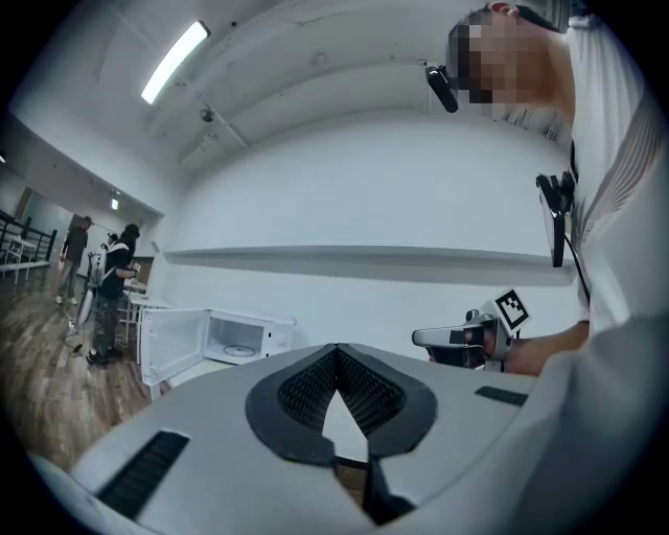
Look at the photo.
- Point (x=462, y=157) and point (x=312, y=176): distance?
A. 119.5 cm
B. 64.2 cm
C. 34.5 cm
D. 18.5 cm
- A
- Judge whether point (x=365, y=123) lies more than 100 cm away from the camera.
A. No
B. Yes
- B
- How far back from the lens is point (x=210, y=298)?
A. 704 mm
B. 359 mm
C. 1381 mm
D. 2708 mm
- C
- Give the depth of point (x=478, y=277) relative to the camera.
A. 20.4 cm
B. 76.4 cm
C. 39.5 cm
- B
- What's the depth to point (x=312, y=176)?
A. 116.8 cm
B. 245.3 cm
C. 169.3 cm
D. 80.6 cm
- A
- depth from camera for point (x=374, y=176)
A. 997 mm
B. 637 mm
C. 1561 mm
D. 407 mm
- A
